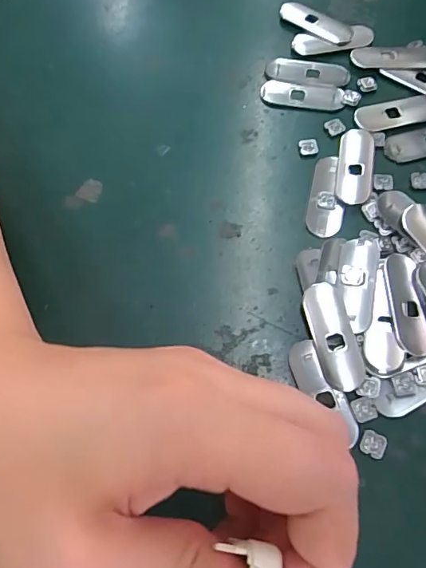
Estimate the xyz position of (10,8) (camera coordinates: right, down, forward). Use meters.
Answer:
(-0.137, -0.187, 0.309)

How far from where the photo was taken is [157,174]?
0.849 ft

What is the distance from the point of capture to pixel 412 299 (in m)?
0.220

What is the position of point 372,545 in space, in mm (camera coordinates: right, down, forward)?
(66, 107, 187)

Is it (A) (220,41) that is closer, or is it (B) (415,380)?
(B) (415,380)

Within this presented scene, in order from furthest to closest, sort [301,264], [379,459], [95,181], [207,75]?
[207,75]
[95,181]
[301,264]
[379,459]

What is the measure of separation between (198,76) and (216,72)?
0.039 ft

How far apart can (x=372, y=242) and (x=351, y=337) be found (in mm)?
53

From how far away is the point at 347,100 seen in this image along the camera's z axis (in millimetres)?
270

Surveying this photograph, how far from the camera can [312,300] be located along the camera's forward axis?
0.726 feet

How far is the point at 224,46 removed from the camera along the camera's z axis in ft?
0.963

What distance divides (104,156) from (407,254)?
0.572 feet

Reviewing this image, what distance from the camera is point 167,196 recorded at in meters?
0.251

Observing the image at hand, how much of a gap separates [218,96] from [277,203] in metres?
0.082

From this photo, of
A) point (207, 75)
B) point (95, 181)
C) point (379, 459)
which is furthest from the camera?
point (207, 75)

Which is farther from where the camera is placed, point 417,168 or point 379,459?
point 417,168

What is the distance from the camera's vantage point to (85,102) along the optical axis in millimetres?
283

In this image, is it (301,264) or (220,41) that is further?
(220,41)

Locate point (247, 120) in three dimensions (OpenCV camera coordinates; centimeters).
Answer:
(2.1, -9.7, 27.0)

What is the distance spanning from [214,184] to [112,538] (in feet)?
0.618

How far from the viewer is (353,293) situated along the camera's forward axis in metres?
0.222

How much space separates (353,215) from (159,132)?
0.124m

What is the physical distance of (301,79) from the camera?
27.8 cm
